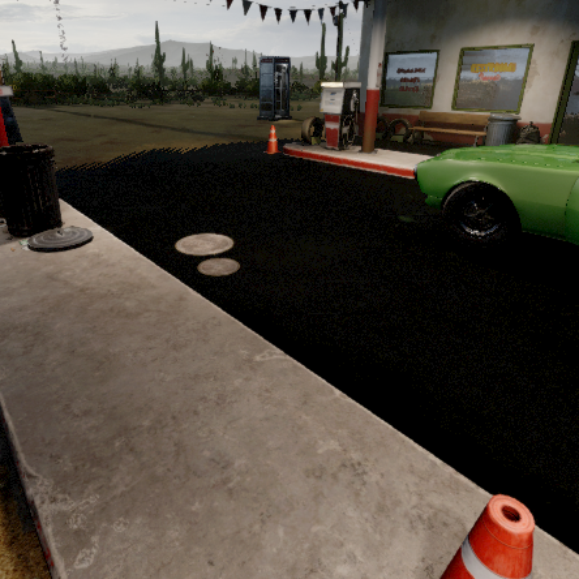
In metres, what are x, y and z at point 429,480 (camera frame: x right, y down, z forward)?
(0.58, 0.79, 1.94)

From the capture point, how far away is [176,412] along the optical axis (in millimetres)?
2187

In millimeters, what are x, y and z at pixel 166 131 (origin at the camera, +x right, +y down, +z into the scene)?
(-4555, -5837, 14433)

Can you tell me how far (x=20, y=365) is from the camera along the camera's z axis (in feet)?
8.00

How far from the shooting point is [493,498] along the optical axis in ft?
3.46

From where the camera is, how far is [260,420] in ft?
7.13

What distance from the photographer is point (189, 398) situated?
228 centimetres

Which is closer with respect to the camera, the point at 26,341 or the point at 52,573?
the point at 52,573

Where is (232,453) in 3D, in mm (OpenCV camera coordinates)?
(-270, 735, 1992)

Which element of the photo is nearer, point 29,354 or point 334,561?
point 334,561

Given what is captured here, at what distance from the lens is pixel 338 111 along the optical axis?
919 cm

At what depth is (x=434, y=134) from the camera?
1202 cm

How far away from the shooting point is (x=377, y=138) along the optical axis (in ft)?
42.5

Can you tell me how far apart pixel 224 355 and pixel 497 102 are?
36.6 ft

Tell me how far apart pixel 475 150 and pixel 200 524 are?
204 inches

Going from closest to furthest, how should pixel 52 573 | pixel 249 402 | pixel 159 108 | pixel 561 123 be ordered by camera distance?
pixel 52 573 < pixel 249 402 < pixel 561 123 < pixel 159 108

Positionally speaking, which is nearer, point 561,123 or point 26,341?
point 26,341

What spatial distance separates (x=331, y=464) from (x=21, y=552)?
132 cm

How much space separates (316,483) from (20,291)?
2.77 meters

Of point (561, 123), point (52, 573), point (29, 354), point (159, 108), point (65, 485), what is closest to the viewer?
point (52, 573)

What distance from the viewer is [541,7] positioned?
9.30 m

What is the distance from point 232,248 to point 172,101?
3200cm

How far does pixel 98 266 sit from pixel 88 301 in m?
0.67
